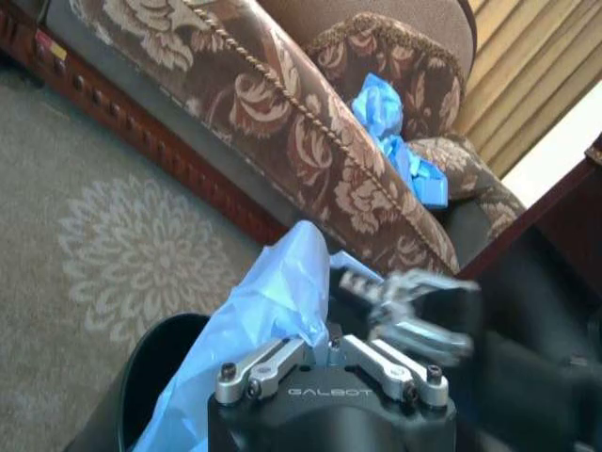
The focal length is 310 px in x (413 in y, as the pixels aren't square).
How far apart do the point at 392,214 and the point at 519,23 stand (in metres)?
2.312

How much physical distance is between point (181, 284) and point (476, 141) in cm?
305.3

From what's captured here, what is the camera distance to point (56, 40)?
67.0cm

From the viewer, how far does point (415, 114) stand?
1509mm

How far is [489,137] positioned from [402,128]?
78.80 inches

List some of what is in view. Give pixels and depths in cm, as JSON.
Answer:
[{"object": "bag", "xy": [267, 315], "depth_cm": 18.6}]

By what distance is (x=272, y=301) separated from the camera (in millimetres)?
188

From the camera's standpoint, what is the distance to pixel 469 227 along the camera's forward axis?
1226 millimetres

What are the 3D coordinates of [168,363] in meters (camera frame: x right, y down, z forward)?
(-0.203, 0.150, 0.452)

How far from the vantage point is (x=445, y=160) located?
130.5cm

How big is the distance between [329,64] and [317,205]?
662 millimetres

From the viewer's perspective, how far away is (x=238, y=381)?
12.8 centimetres

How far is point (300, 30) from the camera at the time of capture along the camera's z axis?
1.432 meters

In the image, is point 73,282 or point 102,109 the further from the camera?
point 102,109

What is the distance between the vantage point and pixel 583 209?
54.7cm

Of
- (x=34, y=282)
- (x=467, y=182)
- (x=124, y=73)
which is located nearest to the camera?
(x=34, y=282)

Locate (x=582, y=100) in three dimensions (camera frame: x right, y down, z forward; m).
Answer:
(2.319, -0.806, 2.558)

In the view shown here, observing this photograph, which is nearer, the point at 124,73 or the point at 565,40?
the point at 124,73
